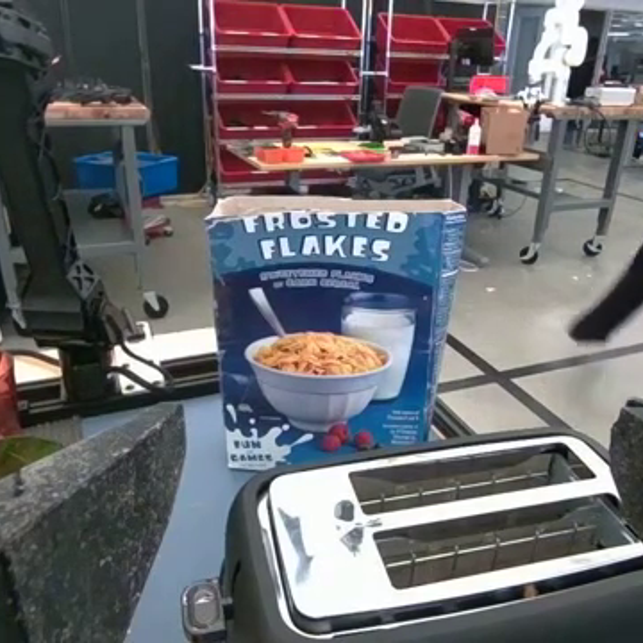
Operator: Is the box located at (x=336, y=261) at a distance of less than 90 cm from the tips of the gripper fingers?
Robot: yes
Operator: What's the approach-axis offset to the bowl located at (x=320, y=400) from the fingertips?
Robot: 37.2 cm
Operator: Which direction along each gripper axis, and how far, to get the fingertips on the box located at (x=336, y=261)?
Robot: left 1.1 cm / down 6.2 cm / forward 36.8 cm
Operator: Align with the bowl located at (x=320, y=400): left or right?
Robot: left
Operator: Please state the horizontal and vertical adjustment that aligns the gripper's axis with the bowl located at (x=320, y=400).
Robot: left 2.5 cm / down 19.2 cm
